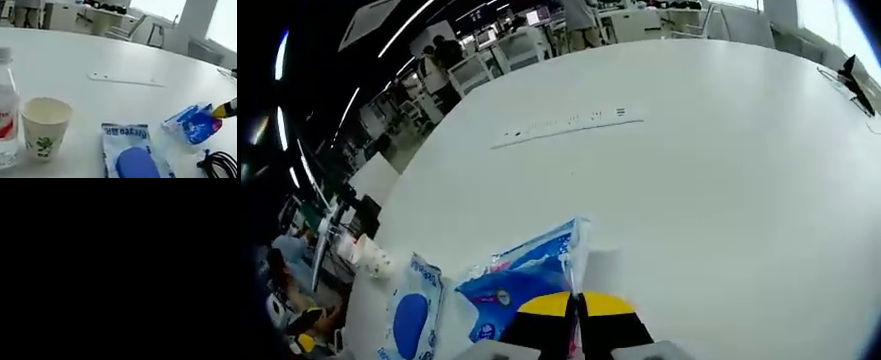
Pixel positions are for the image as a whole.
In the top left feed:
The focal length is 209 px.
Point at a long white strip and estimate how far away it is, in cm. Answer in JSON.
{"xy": [123, 79], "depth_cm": 67.0}
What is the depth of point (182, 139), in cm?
46.2
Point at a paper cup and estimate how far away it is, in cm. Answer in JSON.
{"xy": [45, 128], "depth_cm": 26.7}
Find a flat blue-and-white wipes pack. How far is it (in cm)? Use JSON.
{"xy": [117, 143], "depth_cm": 38.1}
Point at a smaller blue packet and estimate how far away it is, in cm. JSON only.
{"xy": [192, 124], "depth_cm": 45.0}
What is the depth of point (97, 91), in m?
0.55
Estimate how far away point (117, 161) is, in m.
0.34
